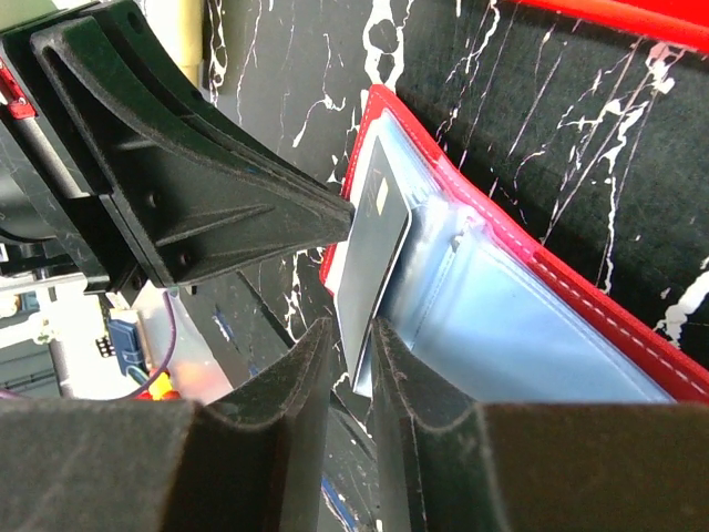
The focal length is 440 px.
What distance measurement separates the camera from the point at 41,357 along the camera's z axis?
2.481 m

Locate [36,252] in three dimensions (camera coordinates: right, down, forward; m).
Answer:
(-0.268, -0.015, 0.361)

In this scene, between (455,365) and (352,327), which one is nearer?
(455,365)

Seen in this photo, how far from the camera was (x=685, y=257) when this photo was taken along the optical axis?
101 millimetres

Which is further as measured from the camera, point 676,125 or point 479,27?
point 479,27

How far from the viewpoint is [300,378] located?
0.090 meters

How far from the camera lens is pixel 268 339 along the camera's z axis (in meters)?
0.318

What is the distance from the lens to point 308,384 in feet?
0.290

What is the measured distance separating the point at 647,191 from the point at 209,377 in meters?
0.444

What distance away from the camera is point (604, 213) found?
11.3 cm

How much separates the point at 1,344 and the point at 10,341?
21 millimetres

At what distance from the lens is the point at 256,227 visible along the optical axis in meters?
0.183

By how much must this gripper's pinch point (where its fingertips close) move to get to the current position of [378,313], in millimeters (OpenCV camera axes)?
(9, -5, -1)

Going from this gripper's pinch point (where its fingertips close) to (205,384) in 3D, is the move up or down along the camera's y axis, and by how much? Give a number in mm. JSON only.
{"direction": "down", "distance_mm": 107}

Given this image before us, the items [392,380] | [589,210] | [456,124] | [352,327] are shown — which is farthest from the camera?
[352,327]

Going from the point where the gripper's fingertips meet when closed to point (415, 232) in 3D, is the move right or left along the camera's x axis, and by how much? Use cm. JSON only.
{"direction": "right", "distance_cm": 1.9}

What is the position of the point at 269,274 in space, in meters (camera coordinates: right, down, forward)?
(-0.056, 0.002, 0.285)

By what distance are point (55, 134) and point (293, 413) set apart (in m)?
0.121

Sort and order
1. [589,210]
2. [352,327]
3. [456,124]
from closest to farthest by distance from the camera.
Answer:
[589,210] → [456,124] → [352,327]

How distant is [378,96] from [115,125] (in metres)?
0.094

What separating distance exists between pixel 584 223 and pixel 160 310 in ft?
1.914

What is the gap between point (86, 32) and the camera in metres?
0.131

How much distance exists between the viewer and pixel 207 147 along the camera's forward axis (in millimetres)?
156

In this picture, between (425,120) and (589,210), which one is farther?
(425,120)

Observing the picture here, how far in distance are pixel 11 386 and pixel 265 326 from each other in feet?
9.114

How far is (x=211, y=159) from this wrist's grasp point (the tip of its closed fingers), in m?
0.078

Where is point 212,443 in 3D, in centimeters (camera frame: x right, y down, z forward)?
(-1.1, 1.4, 3.4)
